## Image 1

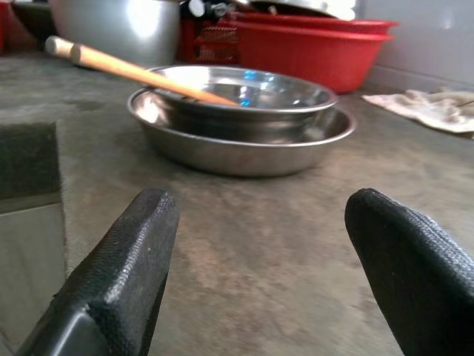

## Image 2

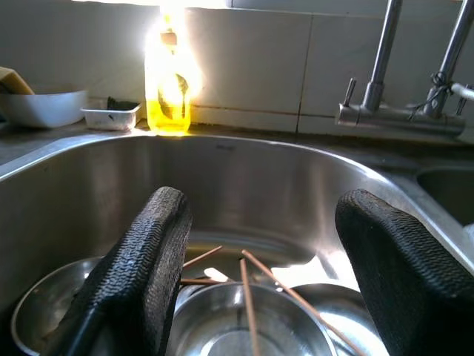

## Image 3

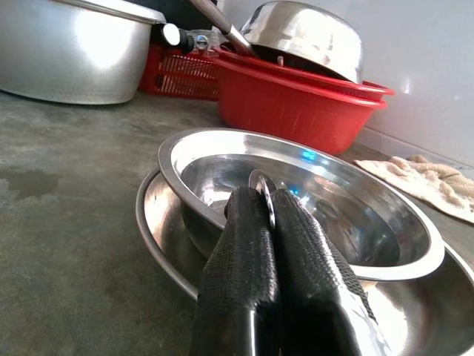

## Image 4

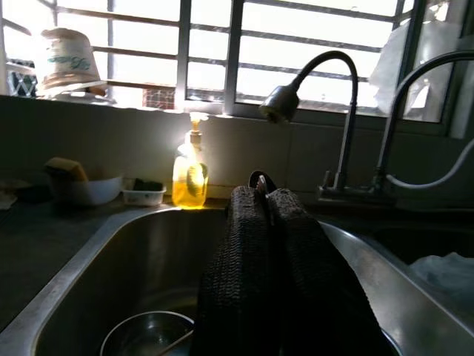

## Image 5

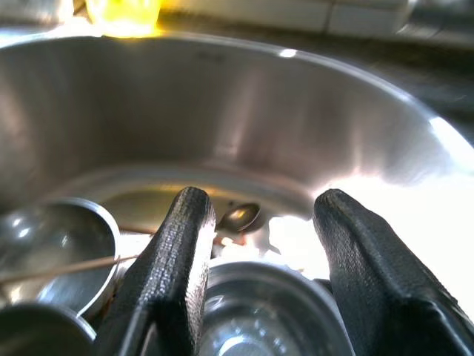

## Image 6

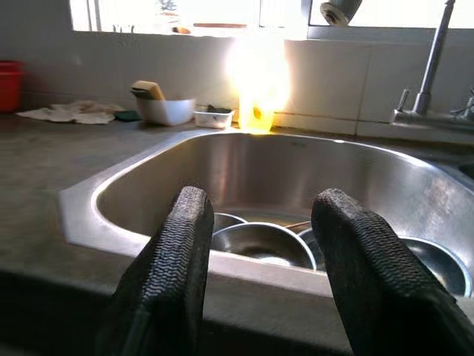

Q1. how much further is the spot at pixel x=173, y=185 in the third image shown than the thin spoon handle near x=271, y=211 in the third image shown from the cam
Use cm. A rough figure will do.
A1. About 6 cm further away.

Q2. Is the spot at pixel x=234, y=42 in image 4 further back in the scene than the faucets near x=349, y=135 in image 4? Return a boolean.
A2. True

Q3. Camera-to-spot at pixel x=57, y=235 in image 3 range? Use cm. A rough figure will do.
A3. The camera is 16 cm from the spot at pixel x=57, y=235 in image 3.

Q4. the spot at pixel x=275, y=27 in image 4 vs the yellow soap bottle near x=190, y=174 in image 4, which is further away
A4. Farther: the spot at pixel x=275, y=27 in image 4

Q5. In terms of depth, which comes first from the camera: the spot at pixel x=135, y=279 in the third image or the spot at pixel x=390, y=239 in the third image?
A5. Should be the spot at pixel x=135, y=279 in the third image.

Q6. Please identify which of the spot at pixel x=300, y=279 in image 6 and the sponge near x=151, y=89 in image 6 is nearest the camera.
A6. The spot at pixel x=300, y=279 in image 6 is closer.

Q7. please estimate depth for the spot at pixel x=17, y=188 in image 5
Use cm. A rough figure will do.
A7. It's 34 cm away.

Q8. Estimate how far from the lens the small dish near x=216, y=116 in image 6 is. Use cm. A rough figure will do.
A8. The small dish near x=216, y=116 in image 6 sits about 66 cm away.

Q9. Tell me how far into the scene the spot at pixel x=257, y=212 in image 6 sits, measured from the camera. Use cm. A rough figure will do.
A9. Around 67 cm.

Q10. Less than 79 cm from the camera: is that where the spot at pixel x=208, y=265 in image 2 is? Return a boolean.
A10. True

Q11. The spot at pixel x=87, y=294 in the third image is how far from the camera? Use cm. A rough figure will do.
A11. I'd say 13 cm.

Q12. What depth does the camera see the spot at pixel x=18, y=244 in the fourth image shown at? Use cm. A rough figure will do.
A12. The spot at pixel x=18, y=244 in the fourth image shown sits about 41 cm away.

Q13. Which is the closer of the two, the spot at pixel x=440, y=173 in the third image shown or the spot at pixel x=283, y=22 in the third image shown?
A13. The spot at pixel x=283, y=22 in the third image shown sits closer.

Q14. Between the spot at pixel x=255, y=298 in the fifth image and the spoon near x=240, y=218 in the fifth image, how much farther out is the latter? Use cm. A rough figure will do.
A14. 13 cm farther.

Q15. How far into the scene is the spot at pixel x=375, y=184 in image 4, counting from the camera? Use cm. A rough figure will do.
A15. Roughly 62 cm.

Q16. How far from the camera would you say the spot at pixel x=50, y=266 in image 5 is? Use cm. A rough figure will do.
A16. Maybe 31 cm.

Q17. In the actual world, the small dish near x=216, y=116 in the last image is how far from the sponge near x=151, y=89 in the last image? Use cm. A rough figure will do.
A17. My estimate is 14 cm.

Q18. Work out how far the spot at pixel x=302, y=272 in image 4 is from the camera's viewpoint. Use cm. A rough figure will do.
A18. Close to 6 cm.

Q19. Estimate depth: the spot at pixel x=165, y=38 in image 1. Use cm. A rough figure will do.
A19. Roughly 50 cm from the viewpoint.

